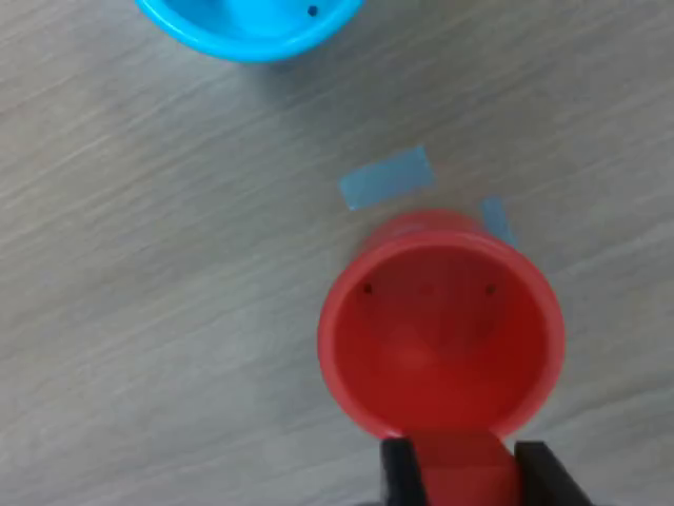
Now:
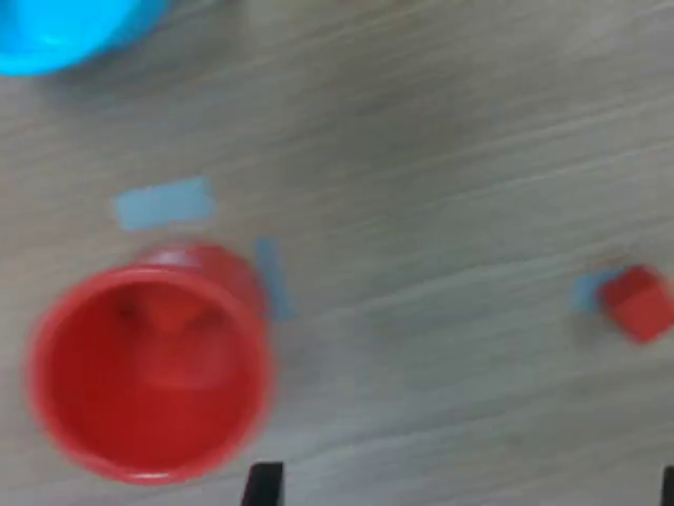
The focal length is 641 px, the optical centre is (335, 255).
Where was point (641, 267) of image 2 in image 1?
out of view
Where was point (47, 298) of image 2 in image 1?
[285, 288]
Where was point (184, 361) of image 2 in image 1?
[423, 332]
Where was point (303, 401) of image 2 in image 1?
hidden
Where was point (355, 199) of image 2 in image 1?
[587, 138]
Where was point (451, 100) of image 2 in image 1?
out of view
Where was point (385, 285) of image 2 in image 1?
[629, 225]
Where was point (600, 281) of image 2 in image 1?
out of view
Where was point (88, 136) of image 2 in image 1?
[309, 122]
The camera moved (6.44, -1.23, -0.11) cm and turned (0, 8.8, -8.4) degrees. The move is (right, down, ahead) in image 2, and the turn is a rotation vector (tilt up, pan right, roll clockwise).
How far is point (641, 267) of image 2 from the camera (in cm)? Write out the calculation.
Same point in image 1: out of view, so can't triangulate
Estimated depth ≈ 31.7 cm
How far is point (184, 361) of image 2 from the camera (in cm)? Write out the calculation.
Same point in image 1: (423, 332)
Lens distortion: small
Corrected for the turn = (423, 332) rotated by (0, -8.8, 8.4) degrees = (312, 336)
Disparity in x = 312 - 184 = 128 px
Pixels from centre = 312 - 335 = -23 px
Depth = (focal length × move right - pixels from centre × move ahead) / disparity = (641 × 6.44 - (-23) × (-0.11)) / 128 = (4128.04 - 2.53) / 128 = 4125.51 / 128 = 32.2 cm
